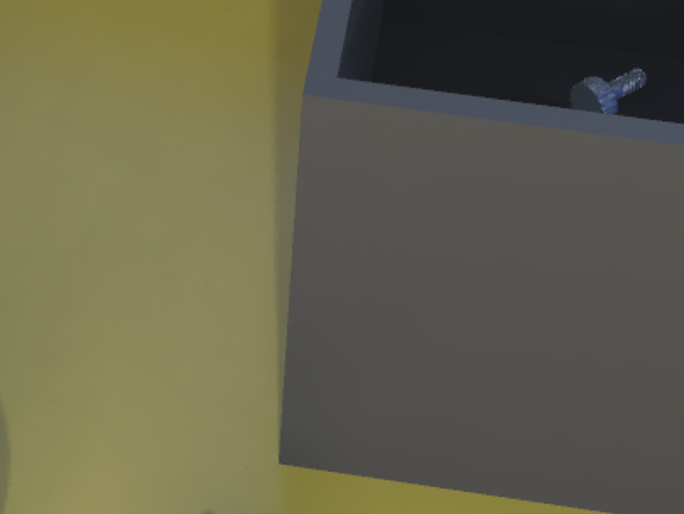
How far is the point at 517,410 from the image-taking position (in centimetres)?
78.5

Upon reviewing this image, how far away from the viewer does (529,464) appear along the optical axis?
0.81 meters

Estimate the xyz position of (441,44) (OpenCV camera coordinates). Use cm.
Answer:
(5.2, -11.1, 101.3)

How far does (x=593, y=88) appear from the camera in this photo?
0.96m

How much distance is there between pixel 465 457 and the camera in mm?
813

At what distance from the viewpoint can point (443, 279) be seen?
28.81 inches

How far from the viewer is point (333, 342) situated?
76.8 centimetres

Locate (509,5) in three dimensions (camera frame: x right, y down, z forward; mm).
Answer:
(87, -130, 1005)

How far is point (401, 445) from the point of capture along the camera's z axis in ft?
2.67

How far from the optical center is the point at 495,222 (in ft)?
2.31

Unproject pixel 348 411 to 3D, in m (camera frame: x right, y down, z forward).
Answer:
(0.003, 0.064, 0.800)

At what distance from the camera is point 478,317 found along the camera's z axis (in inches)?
29.33
